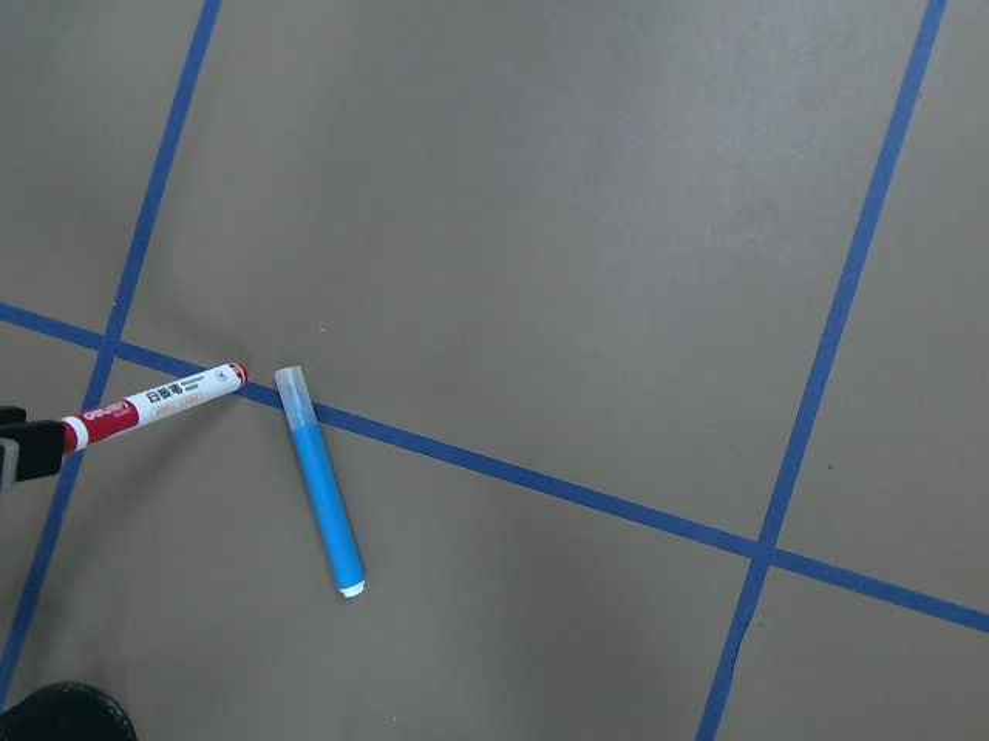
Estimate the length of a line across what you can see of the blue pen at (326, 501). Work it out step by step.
Physical size ~ 13.3 cm
Edges: (286, 368), (355, 594)
Apparent size = sqrt((355 - 286)**2 + (594 - 368)**2) = 236 px
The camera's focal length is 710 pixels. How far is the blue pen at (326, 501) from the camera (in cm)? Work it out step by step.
Distance = focal length * physical size / apparent size = 710 * 13.3 / 236 = 40.0 cm
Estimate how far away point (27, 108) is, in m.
0.43
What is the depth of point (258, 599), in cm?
41.2
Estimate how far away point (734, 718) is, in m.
0.40
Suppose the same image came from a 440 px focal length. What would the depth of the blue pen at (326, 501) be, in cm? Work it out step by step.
Distance = focal length * physical size / apparent size = 440 * 13.3 / 236 = 24.8 cm
